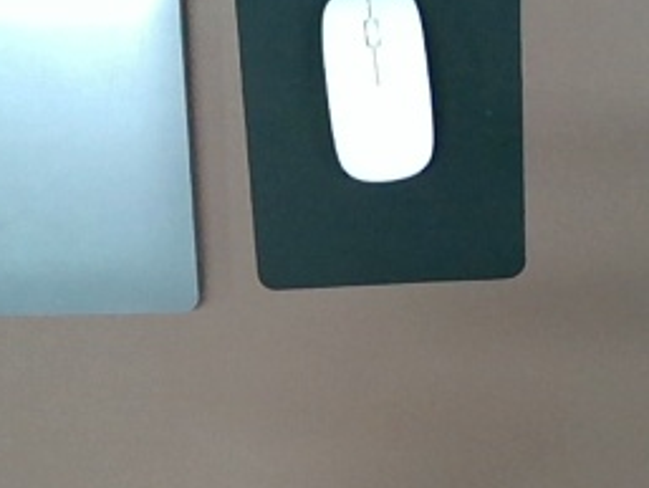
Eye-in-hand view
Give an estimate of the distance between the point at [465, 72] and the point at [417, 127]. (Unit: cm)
4.7 cm.

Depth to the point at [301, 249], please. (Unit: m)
0.600 m.

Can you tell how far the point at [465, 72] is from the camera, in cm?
57.0 cm.

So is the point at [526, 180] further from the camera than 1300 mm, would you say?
No.

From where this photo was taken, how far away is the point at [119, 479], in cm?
64.0 cm.

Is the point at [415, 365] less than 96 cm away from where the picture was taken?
Yes.

